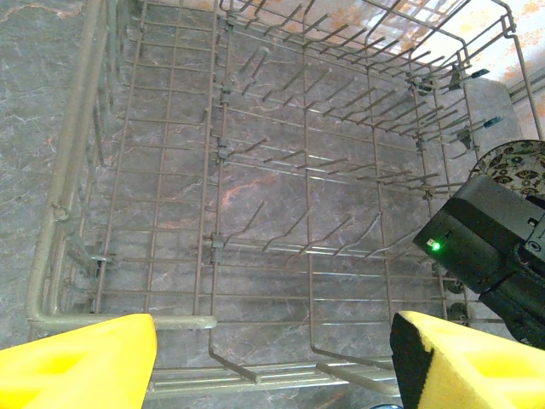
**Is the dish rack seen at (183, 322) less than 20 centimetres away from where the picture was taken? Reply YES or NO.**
NO

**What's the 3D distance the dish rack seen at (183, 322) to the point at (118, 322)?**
18.0 centimetres

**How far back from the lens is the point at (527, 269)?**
21.0 centimetres

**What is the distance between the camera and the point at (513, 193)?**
21.7 centimetres

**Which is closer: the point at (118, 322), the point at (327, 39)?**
the point at (118, 322)

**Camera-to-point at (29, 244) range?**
31.0 centimetres

